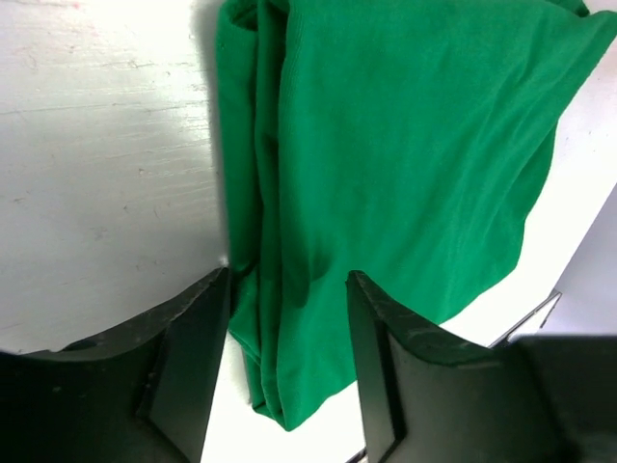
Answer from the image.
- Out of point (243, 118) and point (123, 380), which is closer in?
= point (123, 380)
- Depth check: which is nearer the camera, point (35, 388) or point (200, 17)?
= point (35, 388)
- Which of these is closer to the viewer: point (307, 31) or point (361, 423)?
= point (307, 31)
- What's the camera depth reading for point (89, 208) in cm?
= 10.6
